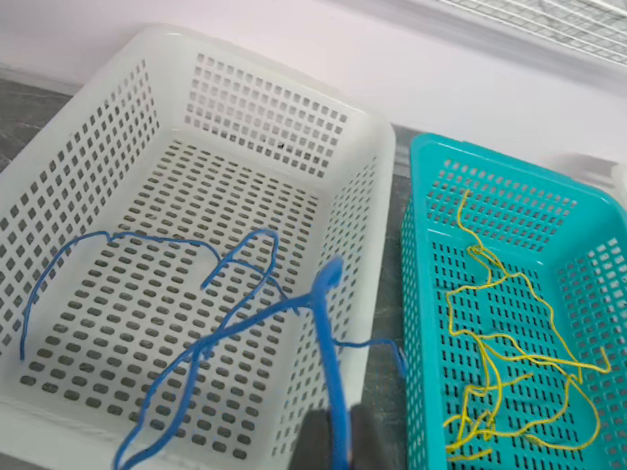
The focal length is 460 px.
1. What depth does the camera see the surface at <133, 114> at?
The surface at <133, 114> sits about 0.427 metres away.
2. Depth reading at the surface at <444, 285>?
0.504 metres or so.
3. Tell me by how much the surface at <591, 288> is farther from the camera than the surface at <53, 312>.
Roughly 0.133 metres farther from the camera.
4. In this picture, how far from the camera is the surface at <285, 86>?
Somewhere near 0.459 metres.
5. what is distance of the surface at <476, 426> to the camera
The camera is 0.424 metres from the surface at <476, 426>.
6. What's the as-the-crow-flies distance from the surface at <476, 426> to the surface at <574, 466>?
approx 0.103 metres
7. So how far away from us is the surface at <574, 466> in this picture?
The surface at <574, 466> sits about 0.439 metres away.
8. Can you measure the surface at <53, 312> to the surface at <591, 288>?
The distance is about 0.519 metres.
